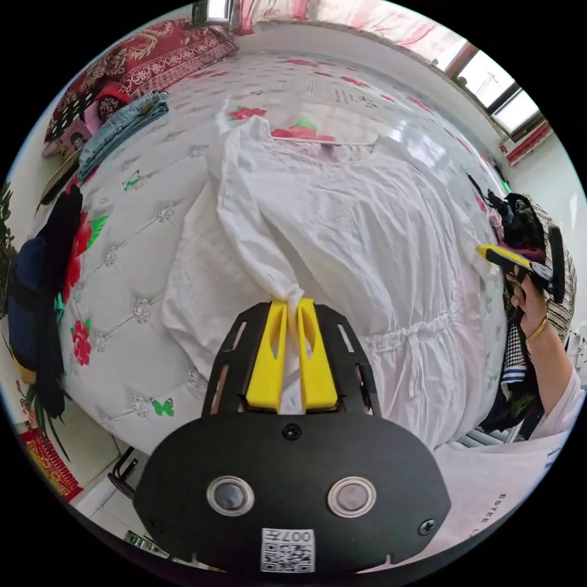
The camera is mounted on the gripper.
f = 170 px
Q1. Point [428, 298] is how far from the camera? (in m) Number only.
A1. 0.250

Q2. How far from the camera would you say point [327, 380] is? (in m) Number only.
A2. 0.069

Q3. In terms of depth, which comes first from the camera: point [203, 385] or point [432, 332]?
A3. point [203, 385]

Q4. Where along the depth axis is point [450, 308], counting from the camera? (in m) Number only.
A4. 0.258

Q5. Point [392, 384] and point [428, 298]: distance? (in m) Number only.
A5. 0.161

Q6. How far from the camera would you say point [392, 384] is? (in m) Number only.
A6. 0.219

